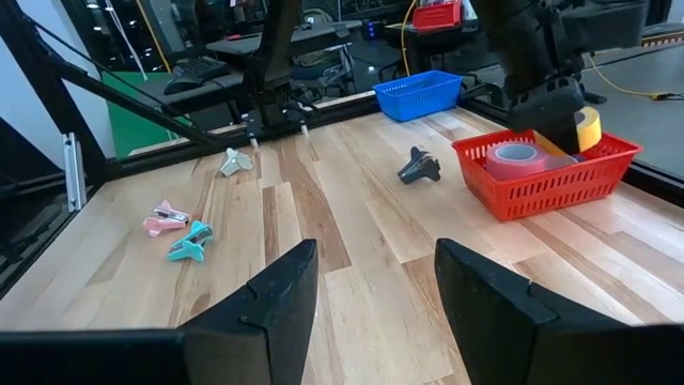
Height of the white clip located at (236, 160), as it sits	2.0 centimeters.
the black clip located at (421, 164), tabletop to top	3.1 centimeters.
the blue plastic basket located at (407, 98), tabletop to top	5.1 centimeters.
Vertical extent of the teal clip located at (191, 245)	2.5 centimeters.
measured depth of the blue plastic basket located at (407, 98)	65.5 centimeters.
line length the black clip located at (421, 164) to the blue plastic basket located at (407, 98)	24.1 centimeters.
